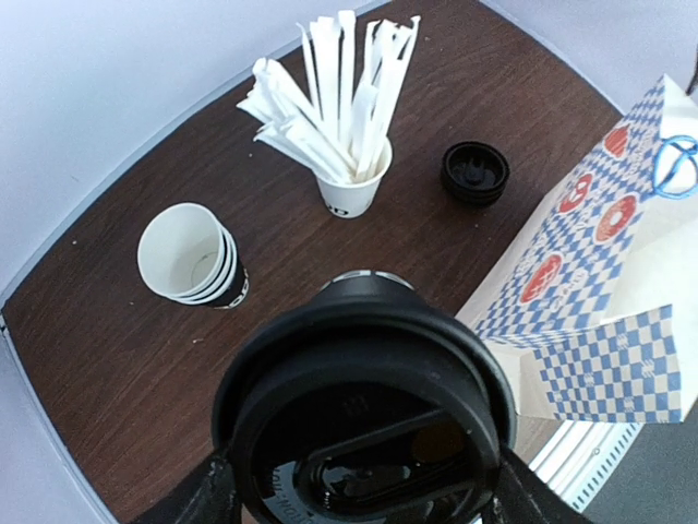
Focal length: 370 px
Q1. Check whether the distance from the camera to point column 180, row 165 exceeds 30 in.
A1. no

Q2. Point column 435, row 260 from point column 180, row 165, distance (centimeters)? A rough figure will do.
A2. approx 39 cm

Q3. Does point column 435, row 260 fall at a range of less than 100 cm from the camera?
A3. yes

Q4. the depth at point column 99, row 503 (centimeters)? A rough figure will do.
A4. About 36 cm.

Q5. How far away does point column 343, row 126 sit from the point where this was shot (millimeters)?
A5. 360 mm.

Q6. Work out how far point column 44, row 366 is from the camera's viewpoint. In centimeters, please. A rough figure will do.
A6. The depth is 40 cm.

